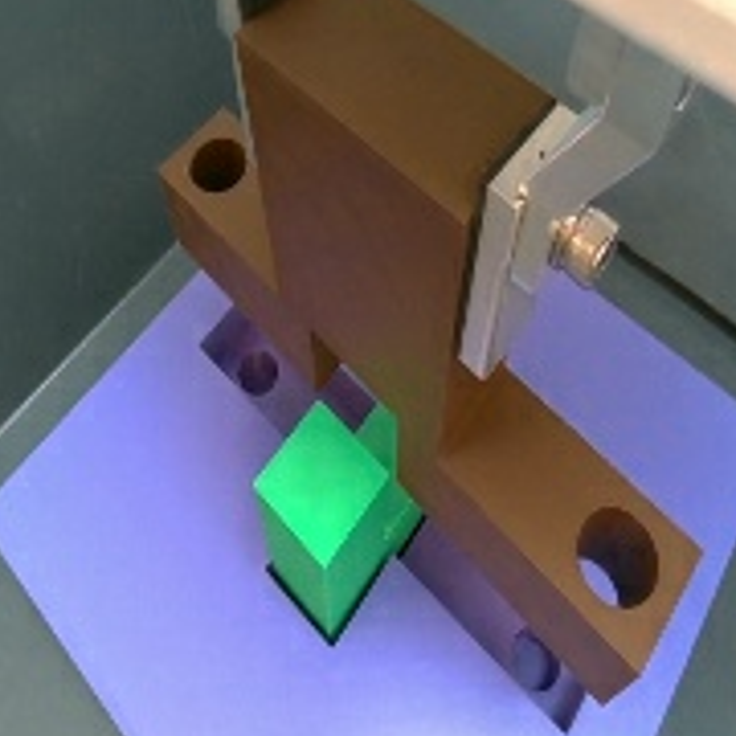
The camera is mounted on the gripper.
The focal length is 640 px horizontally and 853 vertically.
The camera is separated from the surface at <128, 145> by 32.7 centimetres.
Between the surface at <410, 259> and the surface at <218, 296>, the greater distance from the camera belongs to the surface at <218, 296>.
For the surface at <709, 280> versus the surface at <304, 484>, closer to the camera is the surface at <304, 484>.
